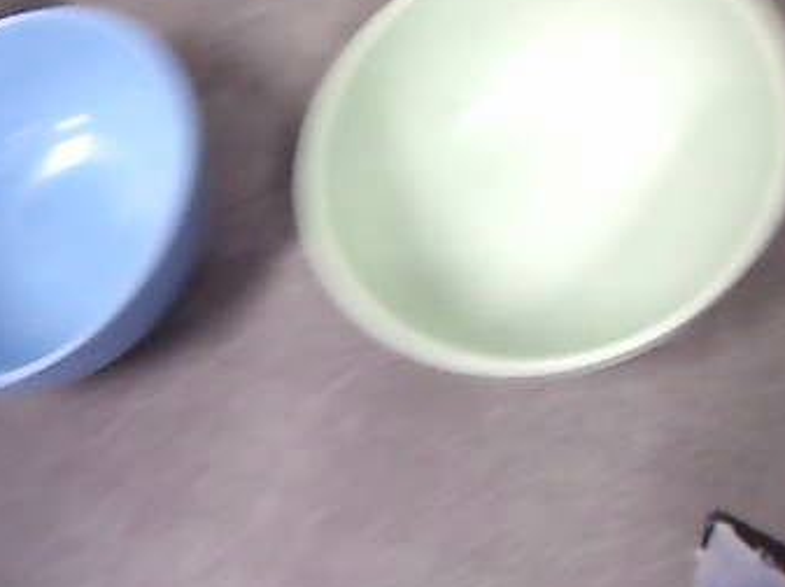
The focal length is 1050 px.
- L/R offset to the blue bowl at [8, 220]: left: 127mm
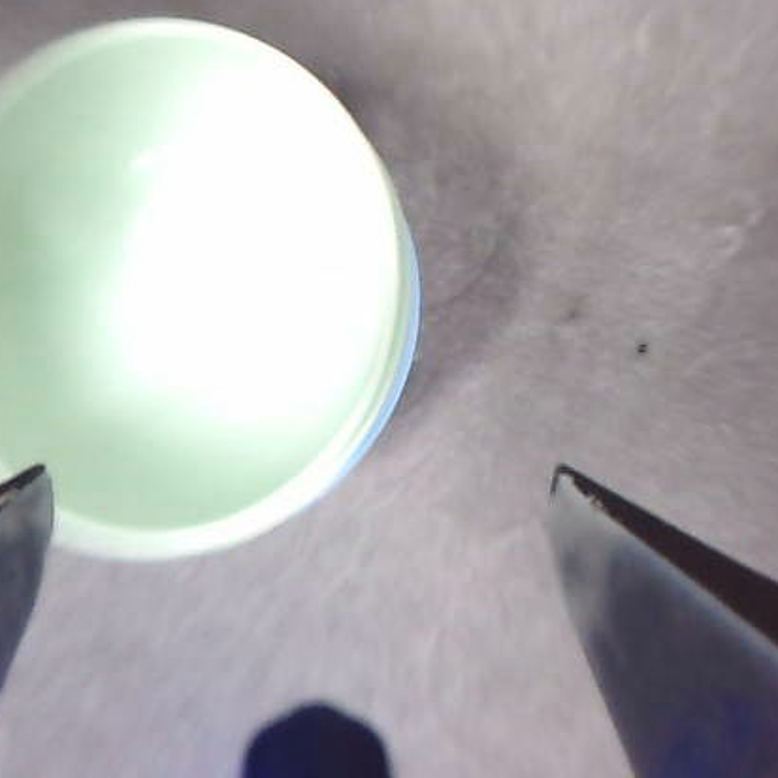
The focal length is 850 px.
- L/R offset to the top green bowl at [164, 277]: left: 47mm
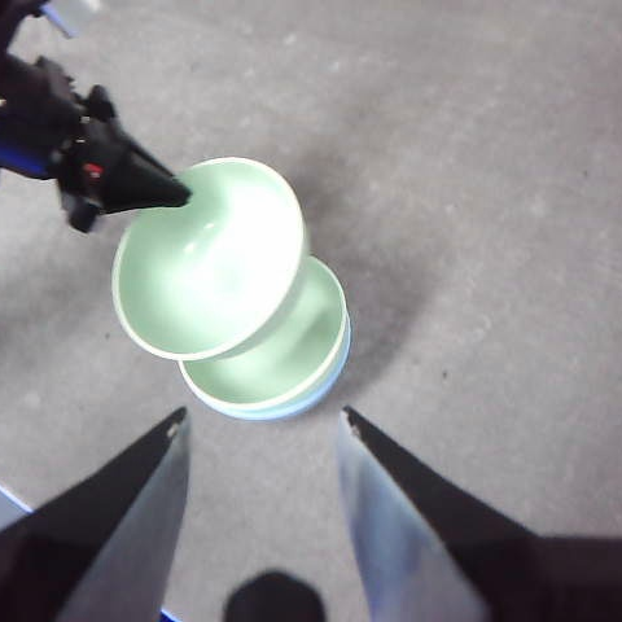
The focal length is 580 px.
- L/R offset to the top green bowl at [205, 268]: left: 43mm
